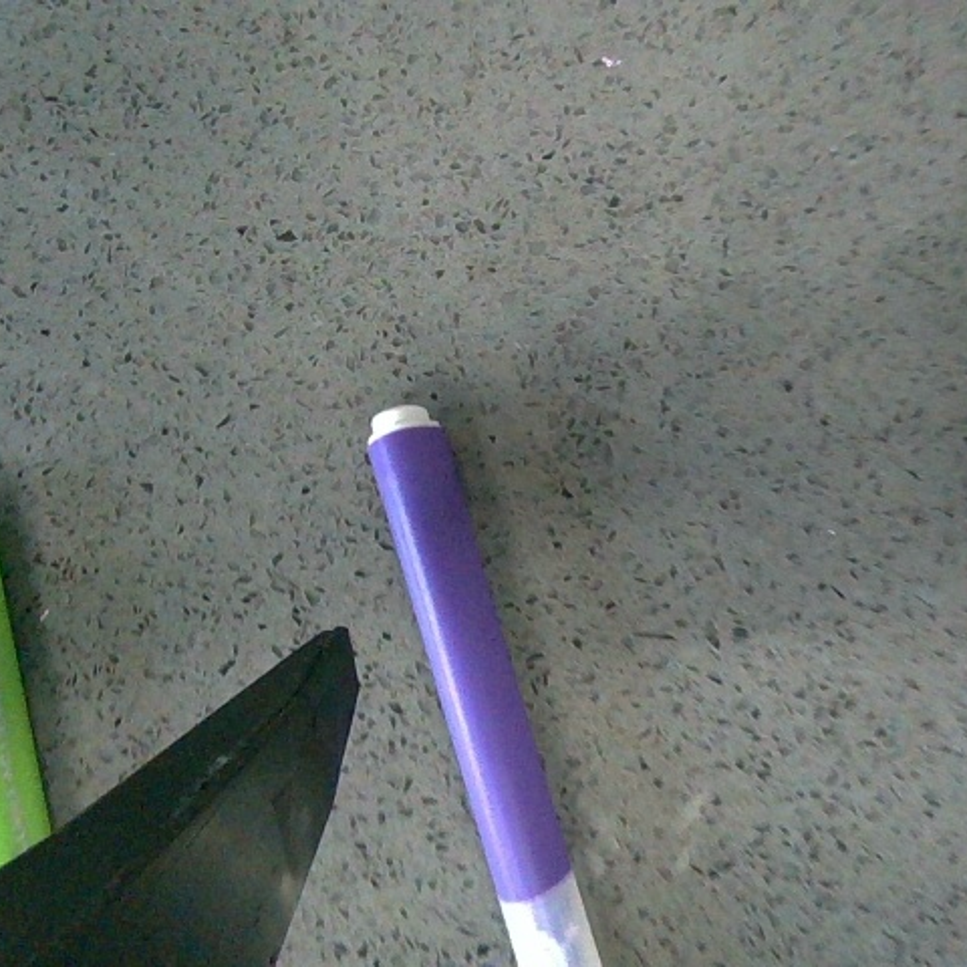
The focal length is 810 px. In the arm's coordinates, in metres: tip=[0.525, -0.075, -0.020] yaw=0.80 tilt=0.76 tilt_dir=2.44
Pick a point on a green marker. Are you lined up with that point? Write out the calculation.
Green marker: at (1, 810)
Where the gripper would land if lowered straight down: (655, 674)
Gap right in the picture ≈ -0.126 m
Gap up in the picture ≈ -0.029 m
Picture right, in the arm's axes = (cos(yaw), sin(yaw)) = (cos(0.80), sin(0.80)) = (0.697, 0.717)
Picture up, in the arm's axes = (-sin(yaw), cos(yaw)) = (-0.717, 0.697)
Move = gap right * picture right + gap up * picture up = -0.126 * (0.697, 0.717) + (-0.029) * (-0.717, 0.697) = (-0.067, -0.111) m
New position = tip + move = (0.525, -0.075) + (-0.067, -0.111) = (0.458, -0.186) m
Distance to move = sqrt((-0.067)^2 + (-0.111)^2) = 0.130 m
Lined up (within 0.02 m)? 0.130 >= 0.02, so no
